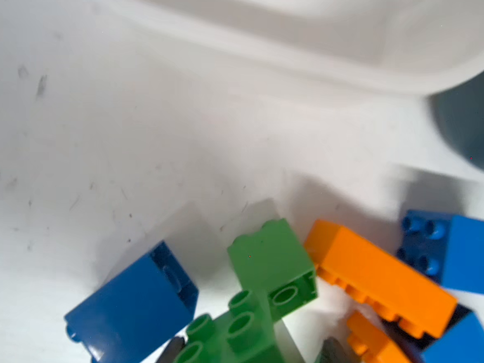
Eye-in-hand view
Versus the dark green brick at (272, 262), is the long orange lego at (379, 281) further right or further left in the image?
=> Right.
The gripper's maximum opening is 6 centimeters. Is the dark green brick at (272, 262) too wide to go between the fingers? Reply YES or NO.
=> NO.
